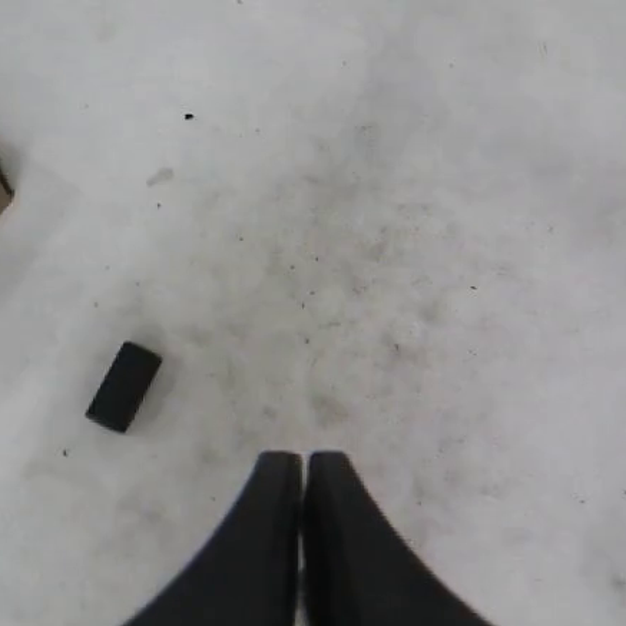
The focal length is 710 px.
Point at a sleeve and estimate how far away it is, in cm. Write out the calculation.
Location: (123, 387)
Opposite edges: (103, 427), (144, 348)
Size in pixels = √((144 − 103)² + (427 − 348)²) = 89 px
True size ≈ 3.5 cm
Depth = focal length × true size ÷ size in pixels = 710 × 3.5 ÷ 89 = 27.9 cm
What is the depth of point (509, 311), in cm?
31.9
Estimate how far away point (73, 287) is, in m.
0.312
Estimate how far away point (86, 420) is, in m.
0.297
